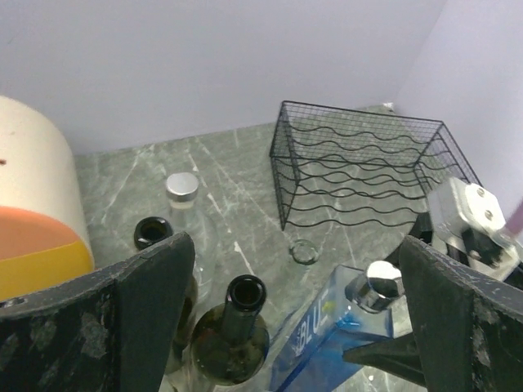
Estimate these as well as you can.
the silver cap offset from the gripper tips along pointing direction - 1.8 in
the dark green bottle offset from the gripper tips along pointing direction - 0.5 in
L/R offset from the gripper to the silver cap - right 2.5 in
